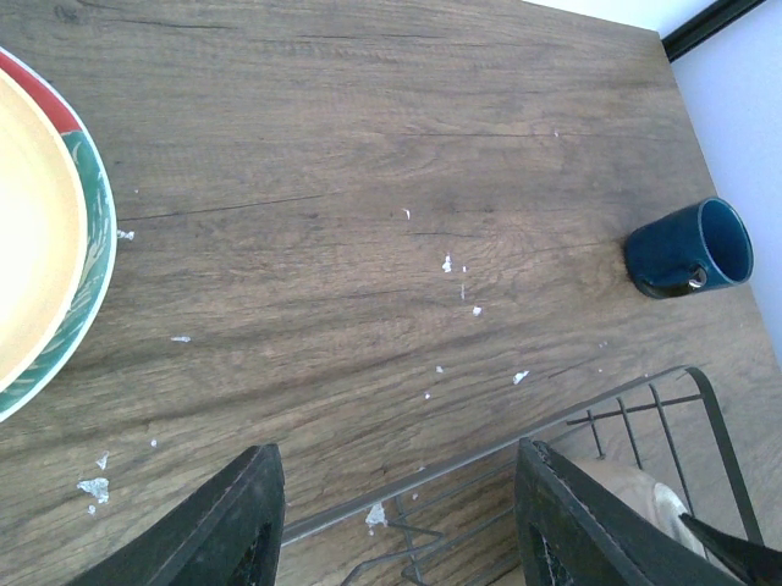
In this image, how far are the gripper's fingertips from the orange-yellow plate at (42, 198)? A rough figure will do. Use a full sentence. Distance from the claw tips to the orange-yellow plate at (42, 198) is estimated at 9 in.
